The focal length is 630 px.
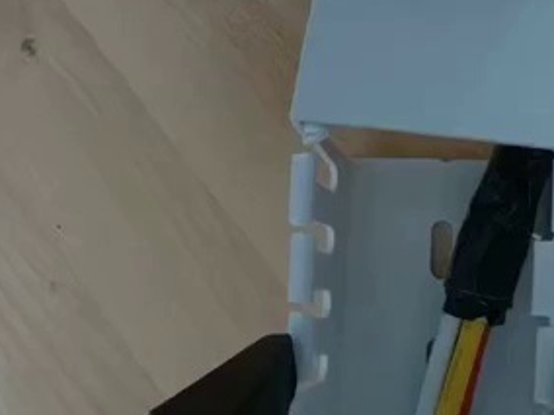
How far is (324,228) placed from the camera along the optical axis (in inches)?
4.80

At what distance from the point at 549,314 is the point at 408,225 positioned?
0.126 feet

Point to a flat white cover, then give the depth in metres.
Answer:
(451, 14), 0.102 metres

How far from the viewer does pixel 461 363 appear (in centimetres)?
10.7

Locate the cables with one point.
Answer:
(451, 412)

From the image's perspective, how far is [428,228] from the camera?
0.413 feet

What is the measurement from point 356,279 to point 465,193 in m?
0.028

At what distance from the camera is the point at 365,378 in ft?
0.403

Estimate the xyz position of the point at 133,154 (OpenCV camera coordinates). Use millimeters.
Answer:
(-37, -13, 174)

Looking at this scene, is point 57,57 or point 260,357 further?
point 57,57

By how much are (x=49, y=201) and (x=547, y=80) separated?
0.134 meters

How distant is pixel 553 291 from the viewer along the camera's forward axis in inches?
3.75

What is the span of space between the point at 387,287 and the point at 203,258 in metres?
0.056

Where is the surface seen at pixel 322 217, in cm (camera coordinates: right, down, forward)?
(0.9, 0.2, 11.7)

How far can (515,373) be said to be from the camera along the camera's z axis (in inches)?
4.48

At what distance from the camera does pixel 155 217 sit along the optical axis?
0.170 metres

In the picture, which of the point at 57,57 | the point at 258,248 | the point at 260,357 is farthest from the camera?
the point at 57,57

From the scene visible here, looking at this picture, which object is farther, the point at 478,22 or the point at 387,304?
the point at 387,304

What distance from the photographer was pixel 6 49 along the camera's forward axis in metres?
0.190
